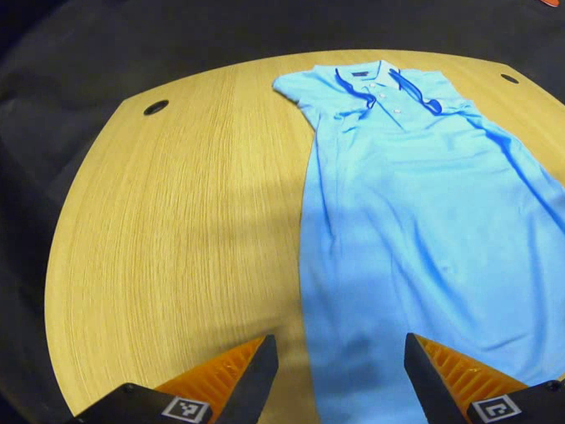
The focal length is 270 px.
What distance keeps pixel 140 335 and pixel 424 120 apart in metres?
0.447

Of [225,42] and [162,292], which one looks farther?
[225,42]

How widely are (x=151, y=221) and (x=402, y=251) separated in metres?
0.265

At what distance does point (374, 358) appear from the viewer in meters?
0.158

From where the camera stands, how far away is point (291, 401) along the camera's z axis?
0.150m

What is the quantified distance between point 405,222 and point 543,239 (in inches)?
6.39

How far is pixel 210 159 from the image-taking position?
1.060ft

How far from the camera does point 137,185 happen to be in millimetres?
323

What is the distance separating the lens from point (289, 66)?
0.486 metres

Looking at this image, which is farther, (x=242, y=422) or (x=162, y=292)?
(x=162, y=292)

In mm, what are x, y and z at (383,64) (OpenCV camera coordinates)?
(179, -341, 429)

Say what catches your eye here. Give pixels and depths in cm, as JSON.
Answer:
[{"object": "shirt", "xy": [428, 235], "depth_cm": 20.7}]

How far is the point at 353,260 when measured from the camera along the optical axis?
0.209 metres

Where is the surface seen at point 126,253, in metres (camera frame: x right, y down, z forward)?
(-0.179, 0.047, 0.259)

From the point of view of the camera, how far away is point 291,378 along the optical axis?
162 mm

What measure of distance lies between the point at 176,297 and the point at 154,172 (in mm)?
199

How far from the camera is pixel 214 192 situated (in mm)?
288

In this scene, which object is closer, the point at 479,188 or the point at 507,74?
the point at 479,188
